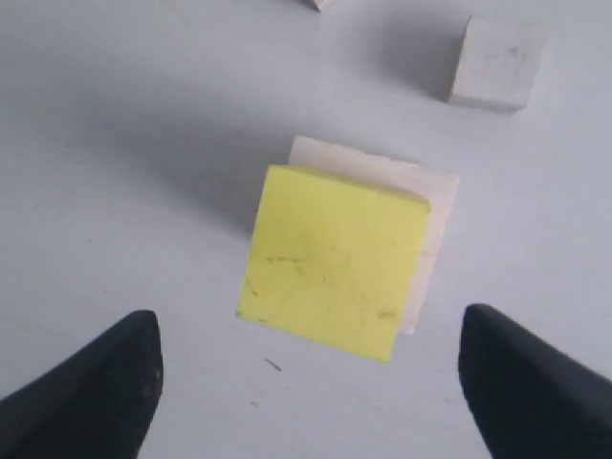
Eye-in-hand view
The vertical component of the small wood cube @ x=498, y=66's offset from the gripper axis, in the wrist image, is 6 cm up.
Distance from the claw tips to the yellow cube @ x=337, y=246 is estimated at 5 cm.
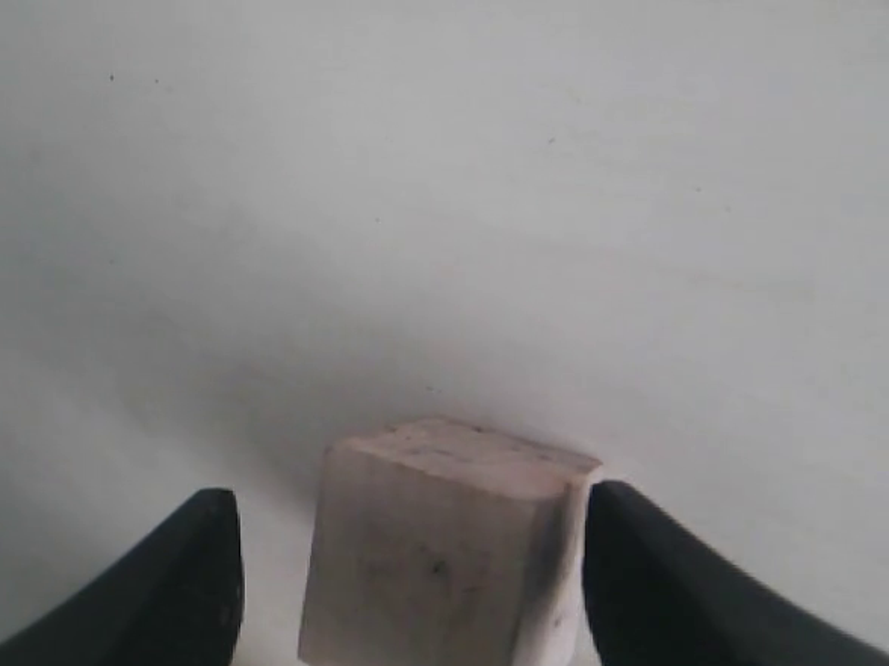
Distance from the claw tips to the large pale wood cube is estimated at 1 cm.
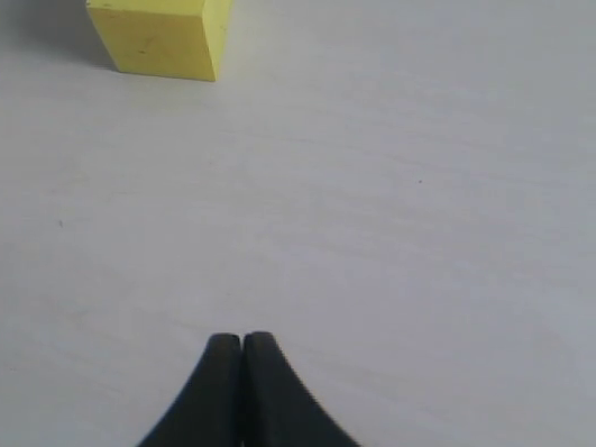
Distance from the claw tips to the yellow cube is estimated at 21 cm.
